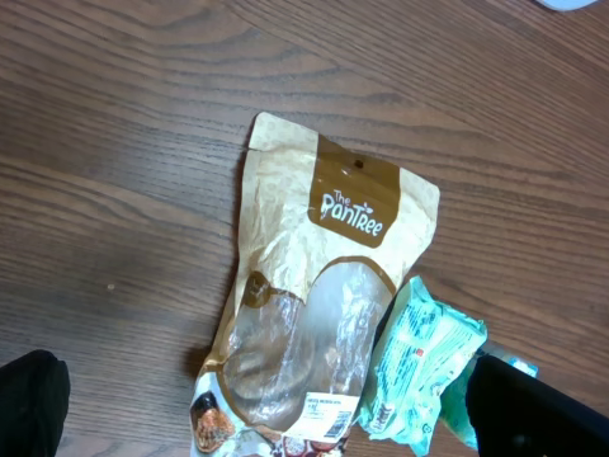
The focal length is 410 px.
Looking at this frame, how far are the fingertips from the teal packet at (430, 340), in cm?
That's about 24.1 cm.

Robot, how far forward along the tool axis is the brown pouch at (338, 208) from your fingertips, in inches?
6.7 in more.

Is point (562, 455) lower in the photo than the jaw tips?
Yes.

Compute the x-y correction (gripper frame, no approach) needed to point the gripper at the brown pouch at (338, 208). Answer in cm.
The alignment correction needed for the brown pouch at (338, 208) in the end effector's frame is 4.9 cm to the right and 3.2 cm down.

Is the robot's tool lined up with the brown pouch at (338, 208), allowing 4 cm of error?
no

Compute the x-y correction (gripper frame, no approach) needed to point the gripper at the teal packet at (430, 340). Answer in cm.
Shift 12.2 cm to the right and 13.1 cm down.

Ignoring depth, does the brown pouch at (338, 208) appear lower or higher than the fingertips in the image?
In the image, the brown pouch at (338, 208) appears higher than the fingertips.

